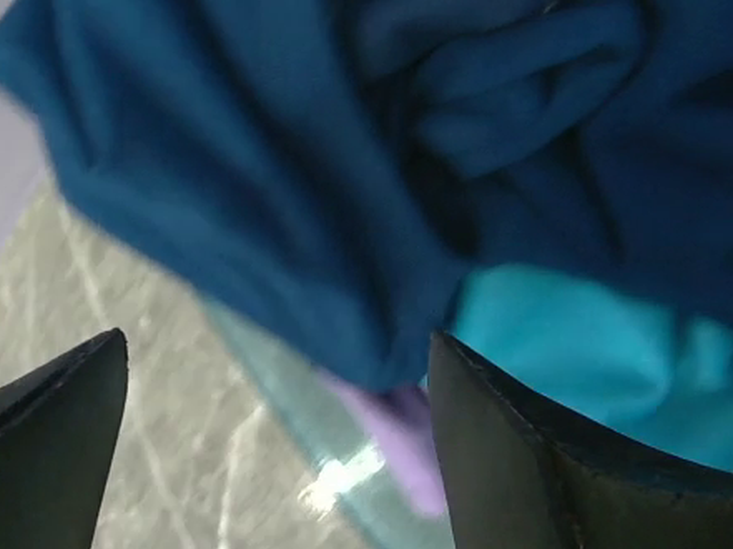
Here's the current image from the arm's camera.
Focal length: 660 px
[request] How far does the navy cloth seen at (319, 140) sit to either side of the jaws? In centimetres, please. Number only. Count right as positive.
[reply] 1.0
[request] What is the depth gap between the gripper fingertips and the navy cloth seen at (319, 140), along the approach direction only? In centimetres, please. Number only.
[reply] 4.7
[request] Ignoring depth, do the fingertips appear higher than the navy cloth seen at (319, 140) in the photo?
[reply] no
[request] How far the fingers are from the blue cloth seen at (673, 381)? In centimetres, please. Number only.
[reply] 10.3
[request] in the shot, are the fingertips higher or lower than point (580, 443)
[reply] higher
